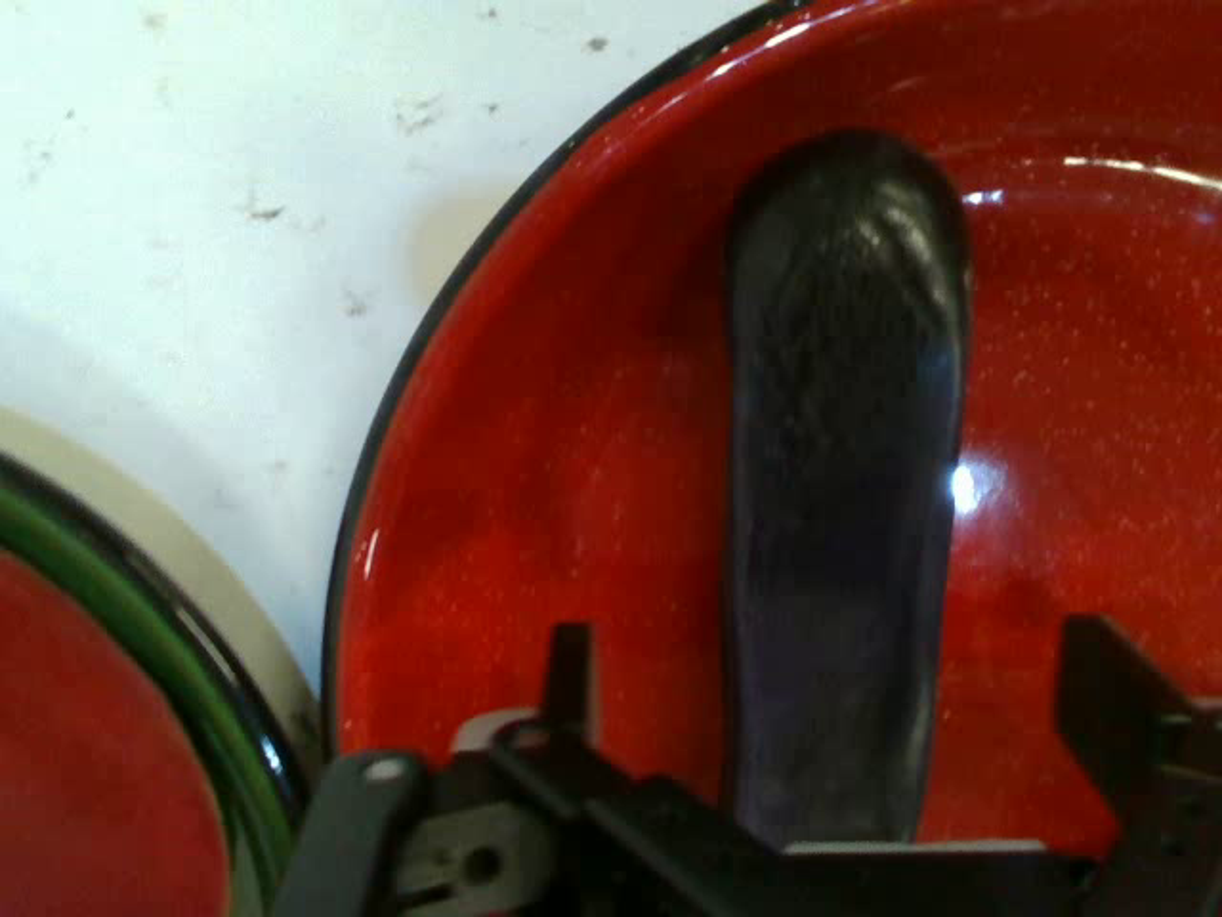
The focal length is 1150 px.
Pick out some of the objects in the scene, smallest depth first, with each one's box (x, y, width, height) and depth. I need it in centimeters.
1. green bowl: [0, 455, 307, 462]; 20.4 cm
2. red enamel plate: [325, 0, 897, 850]; 21.6 cm
3. red enamel plate: [0, 552, 229, 365]; 22.2 cm

